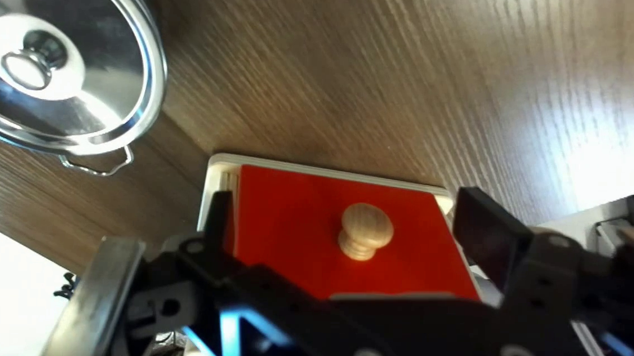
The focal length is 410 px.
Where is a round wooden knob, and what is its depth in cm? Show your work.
Position in the image: (367, 228)
Endpoints: (342, 250), (382, 210)
Apparent size = sqrt((382 - 342)^2 + (250 - 210)^2) = 57 px
Physical size: about 2.6 cm
Depth = focal length * physical size / apparent size = 410 * 2.6 / 57 = 18.7 cm
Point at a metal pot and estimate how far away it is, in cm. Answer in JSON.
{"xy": [43, 58], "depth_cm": 15.6}
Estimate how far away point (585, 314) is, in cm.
11.5
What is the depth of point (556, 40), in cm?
18.5
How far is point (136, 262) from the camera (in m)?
0.105
